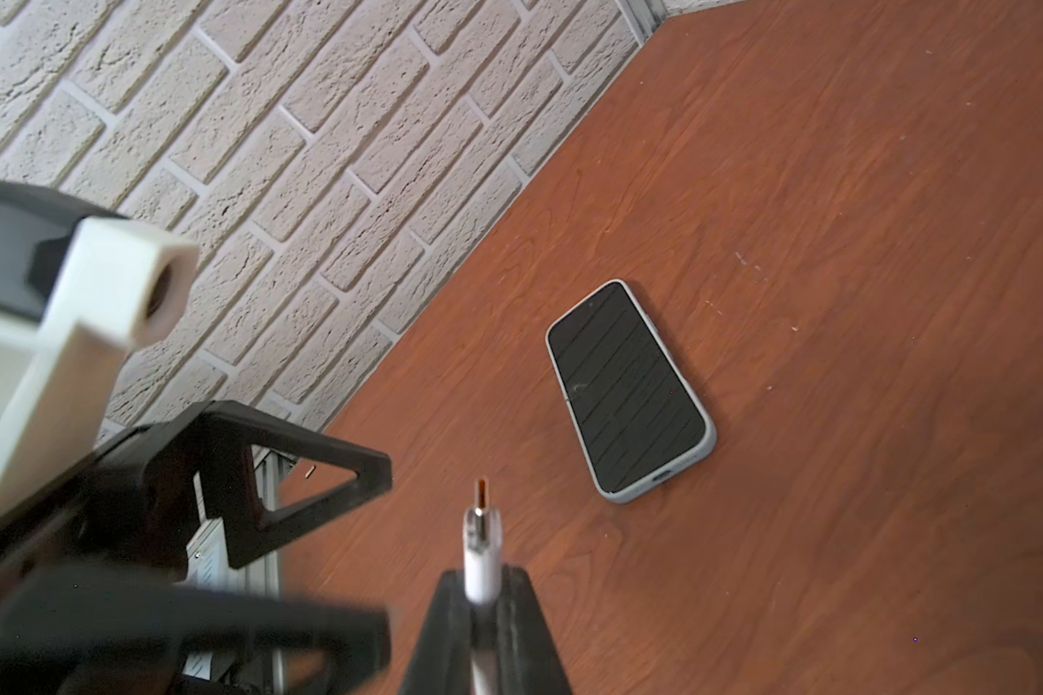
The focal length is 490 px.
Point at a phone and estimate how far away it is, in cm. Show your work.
Pixel: (644, 427)
Opposite edges: (572, 420), (671, 360)
Apparent size = √((671 - 572)² + (420 - 360)²) = 116 px
True size ≈ 7.4 cm
Distance = focal length × true size / apparent size = 490 × 7.4 / 116 = 31.3 cm
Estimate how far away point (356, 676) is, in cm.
12.6
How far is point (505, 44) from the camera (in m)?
0.585
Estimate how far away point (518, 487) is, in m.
0.340
